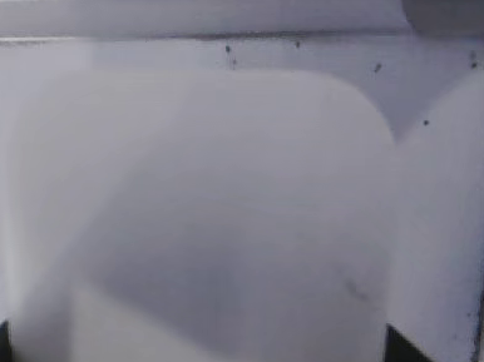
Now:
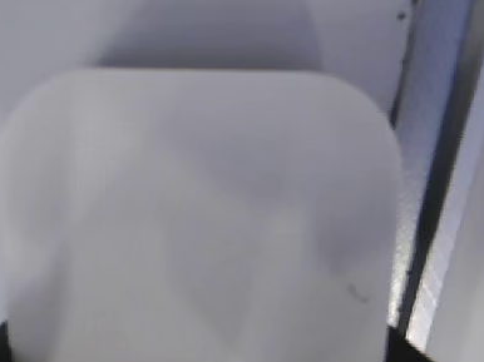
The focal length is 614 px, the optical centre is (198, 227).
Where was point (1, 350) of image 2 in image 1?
on the gripper
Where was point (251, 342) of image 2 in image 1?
out of view
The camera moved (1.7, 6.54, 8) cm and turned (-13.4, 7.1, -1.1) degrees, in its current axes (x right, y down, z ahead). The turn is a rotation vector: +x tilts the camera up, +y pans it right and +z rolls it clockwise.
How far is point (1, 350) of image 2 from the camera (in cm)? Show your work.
Match in image 1: it moves with the camera, so can't triangulate
Depth ≈ 10.1 cm
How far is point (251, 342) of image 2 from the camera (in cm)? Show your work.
Match in image 1: out of view, so can't triangulate
Depth ≈ 9.5 cm
